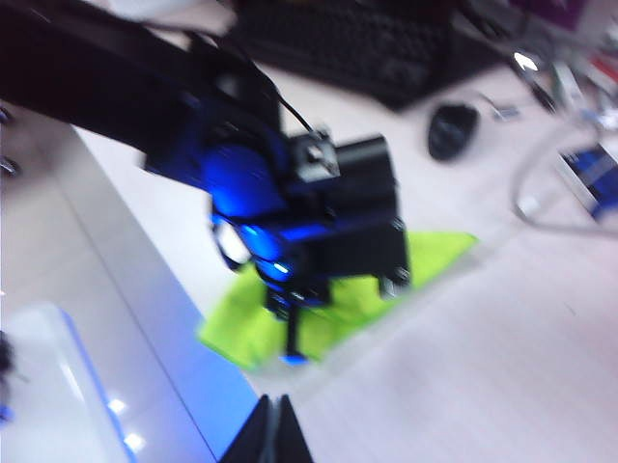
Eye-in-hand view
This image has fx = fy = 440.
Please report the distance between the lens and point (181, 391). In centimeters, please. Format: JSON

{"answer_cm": 118.0}

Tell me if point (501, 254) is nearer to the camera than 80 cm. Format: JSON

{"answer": true}

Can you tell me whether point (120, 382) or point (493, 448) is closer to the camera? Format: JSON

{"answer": "point (493, 448)"}

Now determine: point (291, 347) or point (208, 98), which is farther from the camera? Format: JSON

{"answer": "point (291, 347)"}

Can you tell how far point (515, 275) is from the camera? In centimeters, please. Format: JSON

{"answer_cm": 46.5}

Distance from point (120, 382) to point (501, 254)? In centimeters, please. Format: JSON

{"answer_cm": 111.1}

